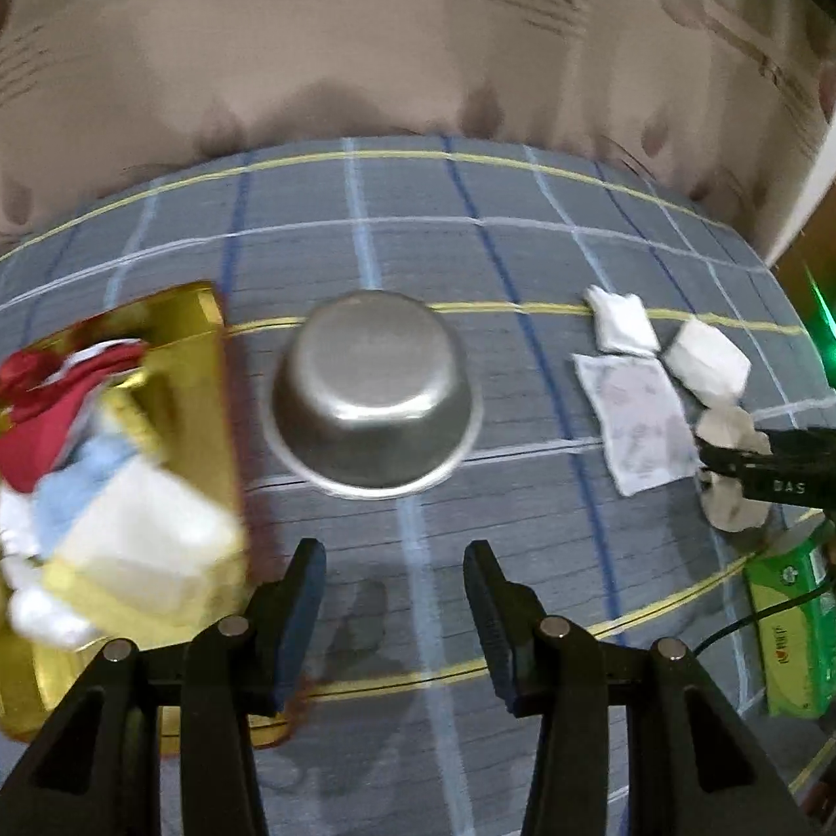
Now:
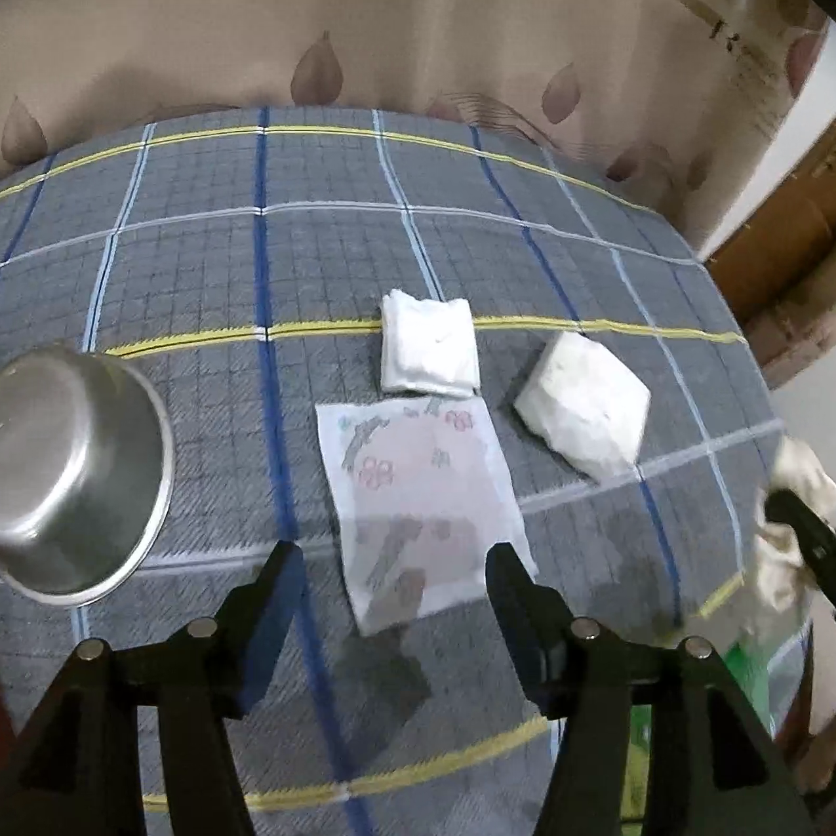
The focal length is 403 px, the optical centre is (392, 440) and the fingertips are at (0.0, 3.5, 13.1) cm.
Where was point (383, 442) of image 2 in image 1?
[616, 379]
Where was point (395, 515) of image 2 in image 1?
[632, 422]
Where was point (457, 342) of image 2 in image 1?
[641, 322]
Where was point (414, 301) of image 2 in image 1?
[608, 295]
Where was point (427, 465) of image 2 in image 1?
[643, 395]
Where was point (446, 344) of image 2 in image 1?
[637, 323]
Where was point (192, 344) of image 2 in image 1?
[468, 310]
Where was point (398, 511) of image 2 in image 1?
[633, 420]
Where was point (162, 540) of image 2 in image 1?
[482, 439]
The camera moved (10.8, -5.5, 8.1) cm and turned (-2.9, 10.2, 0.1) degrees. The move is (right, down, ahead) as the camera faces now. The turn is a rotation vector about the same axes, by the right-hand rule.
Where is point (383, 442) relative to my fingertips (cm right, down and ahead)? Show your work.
Match in image 1: (616, 379)
Lens distortion: too large to triangulate
Depth ≈ 17.4 cm
Right of the camera = (x − centre x) × depth ÷ focal length = (383 − 392) × 17.4 ÷ 403 = -0.4 cm
Down from the camera = (y − centre y) × depth ÷ focal length = (442 − 440) × 17.4 ÷ 403 = 0.1 cm
From the fingertips = (right, down, depth) − fingertips = (-0.4, 0.1, 17.4) − (0.0, 3.5, 13.1) = (-0.4, -3.4, 4.3) cm
Is that point where the fingertips would close? no
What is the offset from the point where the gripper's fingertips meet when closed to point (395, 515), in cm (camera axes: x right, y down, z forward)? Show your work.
Match in image 1: (632, 422)
Lens distortion: too large to triangulate
Depth ≈ 16.8 cm
Right of the camera = (x − centre x) × depth ÷ focal length = (395 − 392) × 16.8 ÷ 403 = 0.1 cm
Down from the camera = (y − centre y) × depth ÷ focal length = (515 − 440) × 16.8 ÷ 403 = 3.1 cm
From the fingertips = (right, down, depth) − fingertips = (0.1, 3.1, 16.8) − (0.0, 3.5, 13.1) = (0.1, -0.4, 3.7) cm
Is that point where the fingertips would close? no
